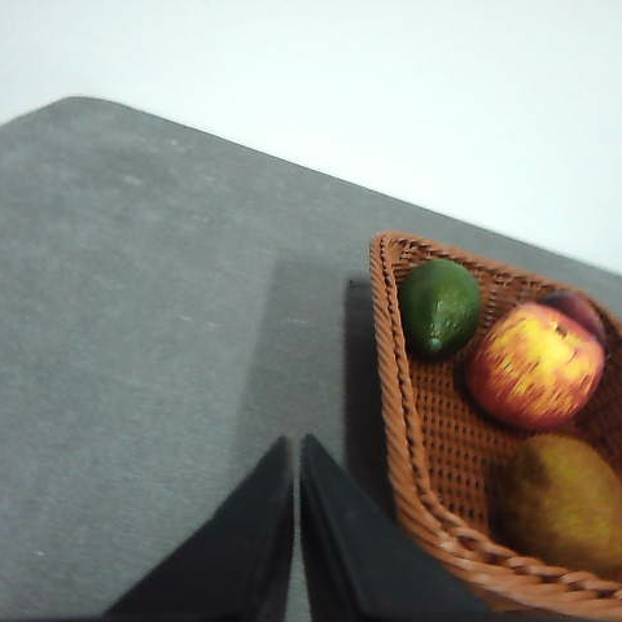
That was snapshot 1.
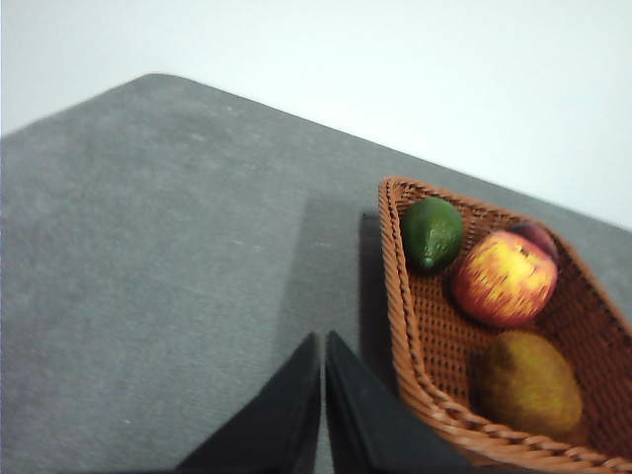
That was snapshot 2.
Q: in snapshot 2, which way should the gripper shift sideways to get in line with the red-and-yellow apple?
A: right
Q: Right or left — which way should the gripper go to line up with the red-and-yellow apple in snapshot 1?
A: right
